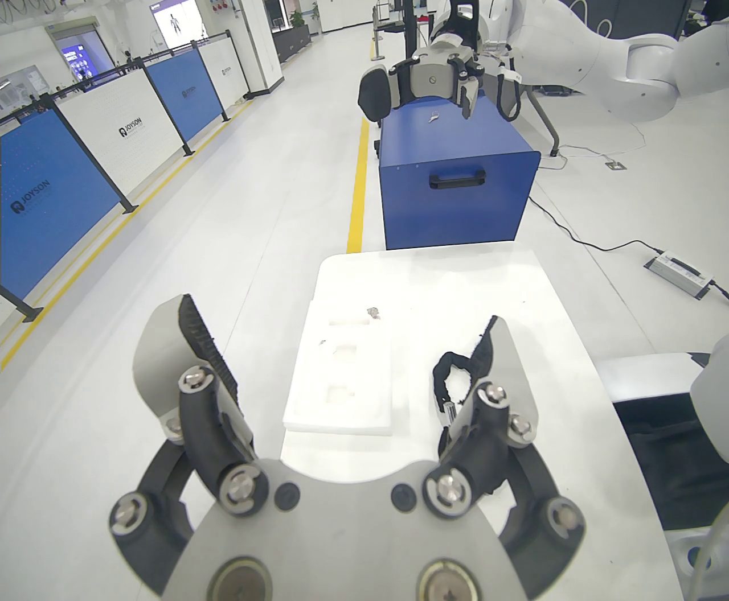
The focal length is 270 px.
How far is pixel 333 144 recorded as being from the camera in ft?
9.84

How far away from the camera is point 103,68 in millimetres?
3884

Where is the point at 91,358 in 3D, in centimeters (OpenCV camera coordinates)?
(-155.5, 32.2, 156.4)

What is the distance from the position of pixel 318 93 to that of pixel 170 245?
13.033ft

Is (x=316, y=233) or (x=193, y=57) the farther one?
(x=193, y=57)

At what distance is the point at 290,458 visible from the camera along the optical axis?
492mm

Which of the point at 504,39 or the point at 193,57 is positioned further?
the point at 193,57

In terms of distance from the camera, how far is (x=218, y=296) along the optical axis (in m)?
1.73

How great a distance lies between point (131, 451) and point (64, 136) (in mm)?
2822

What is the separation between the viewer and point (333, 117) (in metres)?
3.57

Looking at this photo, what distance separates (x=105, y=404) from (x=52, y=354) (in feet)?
2.57

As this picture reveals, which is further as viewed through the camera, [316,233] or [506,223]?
[316,233]

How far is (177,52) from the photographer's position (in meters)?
3.52

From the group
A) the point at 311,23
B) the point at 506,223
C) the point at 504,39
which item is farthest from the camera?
the point at 311,23

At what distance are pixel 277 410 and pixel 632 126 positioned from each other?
151.10 inches

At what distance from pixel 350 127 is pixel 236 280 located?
2.57 m

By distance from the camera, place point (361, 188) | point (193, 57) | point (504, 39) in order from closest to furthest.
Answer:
point (504, 39)
point (361, 188)
point (193, 57)

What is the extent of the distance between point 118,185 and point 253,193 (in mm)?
1547

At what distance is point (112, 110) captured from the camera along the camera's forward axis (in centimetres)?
259.2

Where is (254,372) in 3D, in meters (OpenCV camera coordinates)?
(-0.464, 0.328, 1.329)

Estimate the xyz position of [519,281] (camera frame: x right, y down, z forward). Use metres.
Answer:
(0.424, -0.060, 0.669)

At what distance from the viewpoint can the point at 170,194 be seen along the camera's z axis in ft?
9.63

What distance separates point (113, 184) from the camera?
2.67 m
